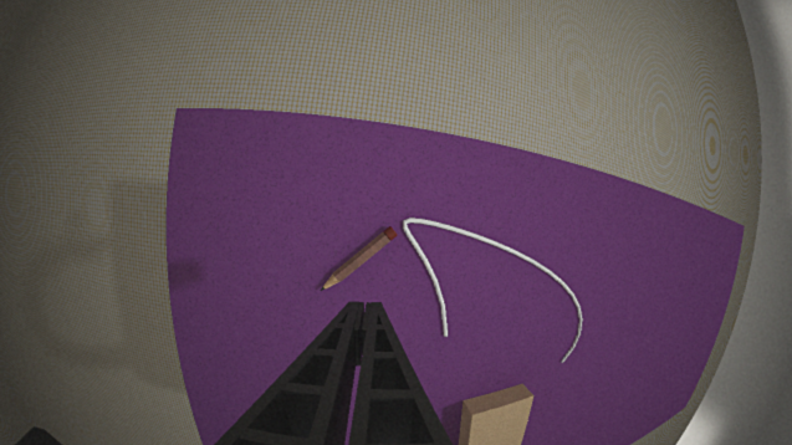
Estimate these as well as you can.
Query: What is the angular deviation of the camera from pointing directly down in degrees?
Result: 13
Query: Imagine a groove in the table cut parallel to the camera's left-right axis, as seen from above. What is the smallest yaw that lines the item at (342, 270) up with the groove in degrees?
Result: 38
